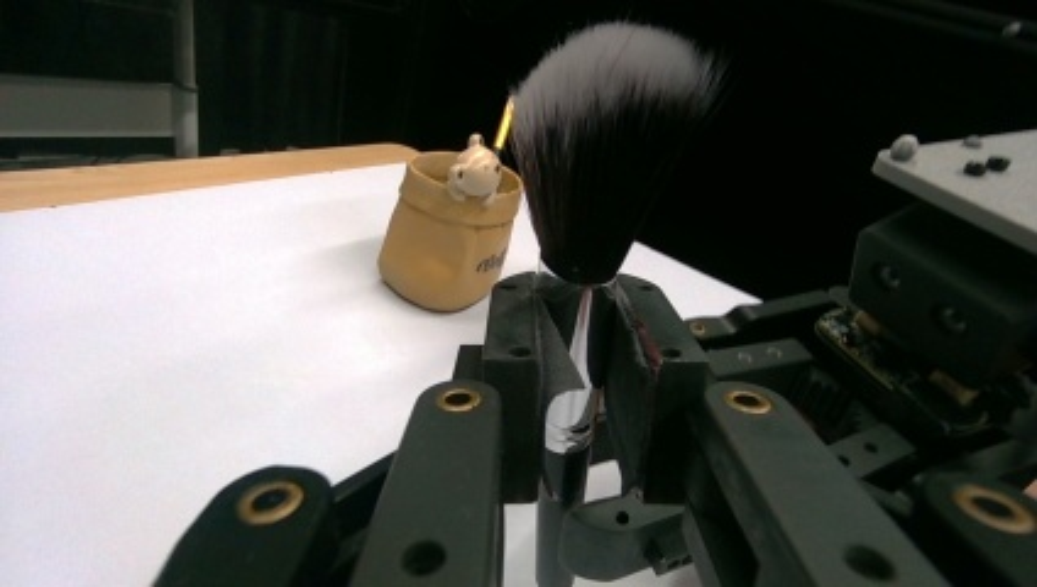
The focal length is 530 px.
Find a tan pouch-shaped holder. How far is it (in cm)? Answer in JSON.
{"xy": [448, 236], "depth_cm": 30.4}
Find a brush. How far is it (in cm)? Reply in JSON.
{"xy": [615, 99], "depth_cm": 7.2}
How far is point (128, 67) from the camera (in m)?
1.393
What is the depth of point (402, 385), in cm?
26.6
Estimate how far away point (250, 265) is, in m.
0.317
